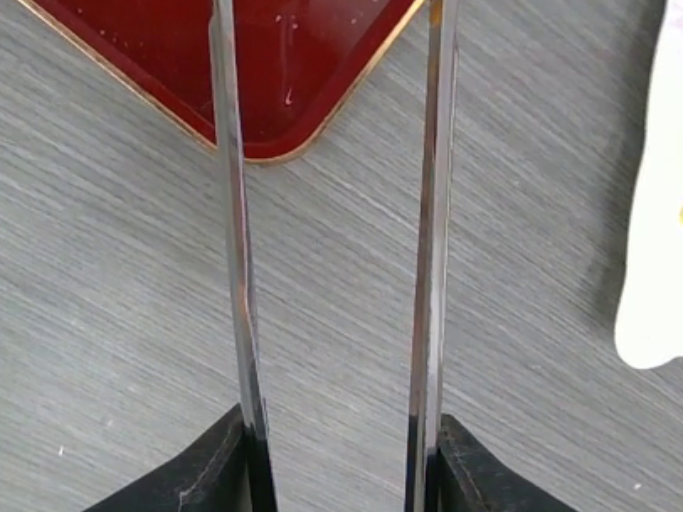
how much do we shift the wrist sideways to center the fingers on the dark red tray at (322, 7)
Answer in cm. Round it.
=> Left: 1 cm.
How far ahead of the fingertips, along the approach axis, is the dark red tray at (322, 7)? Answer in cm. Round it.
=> 18 cm.
